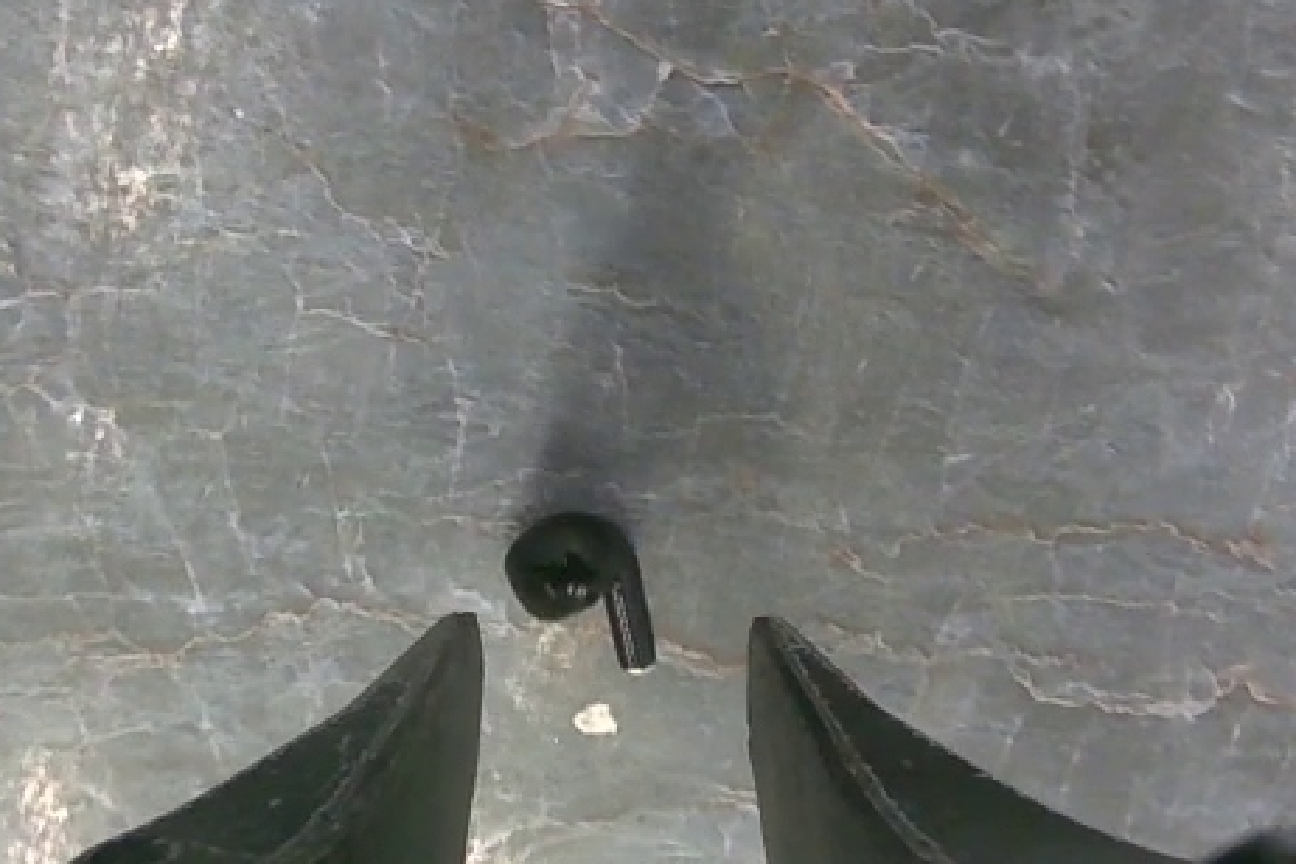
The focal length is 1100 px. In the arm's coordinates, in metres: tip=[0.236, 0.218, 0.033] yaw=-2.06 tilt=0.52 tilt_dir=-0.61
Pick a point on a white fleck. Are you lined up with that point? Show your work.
White fleck: pixel (593, 719)
Where the gripper would land: (607, 590)
Offset right in the image ≈ -0.002 m
Offset up in the image ≈ -0.027 m
Image right, in the arm's axes = (cos(yaw), sin(yaw)) = (cos(-2.06), sin(-2.06)) = (-0.470, -0.883)
Image up, in the arm's axes = (-sin(yaw), cos(yaw)) = (0.883, -0.470)
Move = offset right × image right + offset up × image up = -0.002 × (-0.470, -0.883) + (-0.027) × (0.883, -0.470) = (-0.023, 0.014) m
New position = tip + move = (0.236, 0.218) + (-0.023, 0.014) = (0.213, 0.232) m
Length of the move = √((-0.023)² + 0.014²) = 0.027 m
Lined up (within 0.02 m)? 0.027 ≥ 0.02, so no
